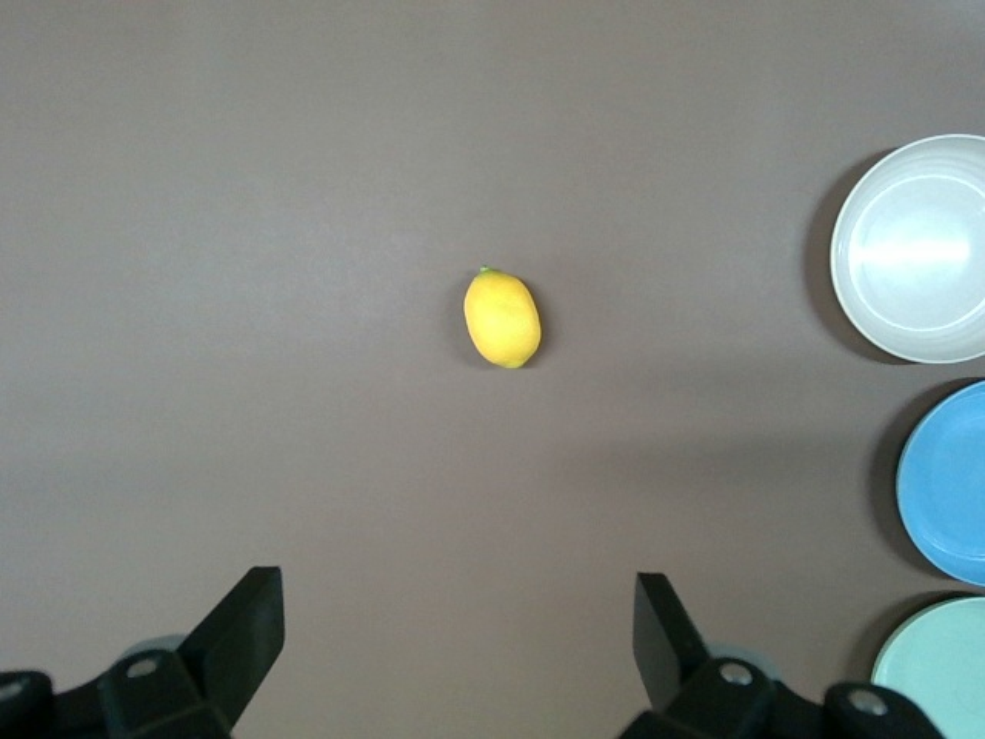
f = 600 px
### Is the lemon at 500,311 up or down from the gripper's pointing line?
up

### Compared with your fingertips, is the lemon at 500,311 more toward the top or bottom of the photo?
top

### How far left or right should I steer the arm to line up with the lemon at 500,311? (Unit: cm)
right: 1.3

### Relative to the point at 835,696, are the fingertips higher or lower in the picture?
higher

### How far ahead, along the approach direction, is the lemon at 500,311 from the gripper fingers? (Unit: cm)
34.6

